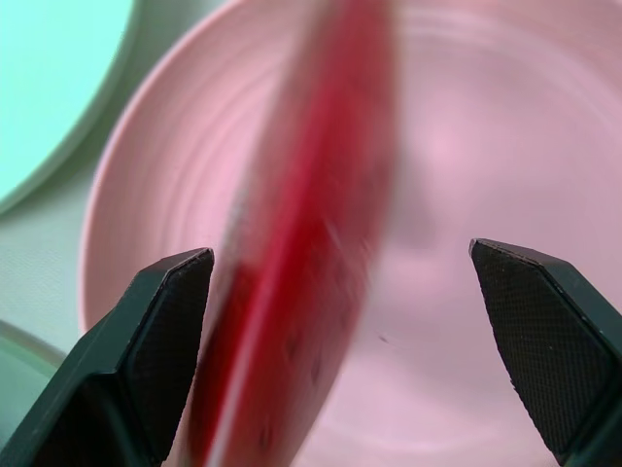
Tell me which of the surface at (253, 81) and the surface at (576, 341) sits nearer to the lens.
the surface at (576, 341)
Check whether the distance from the camera to the surface at (66, 76) is below 100 millimetres. Reply YES or NO.
NO
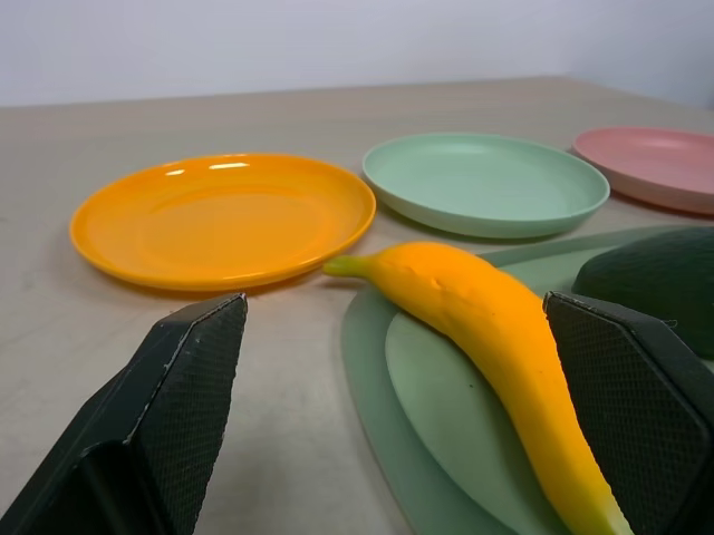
Tell me which of the surface at (327, 477) and the surface at (180, 490) sits nearer to the lens.
the surface at (180, 490)
Check whether the distance from the camera to the surface at (67, 243) is below 140 millimetres. Reply YES or NO.
NO
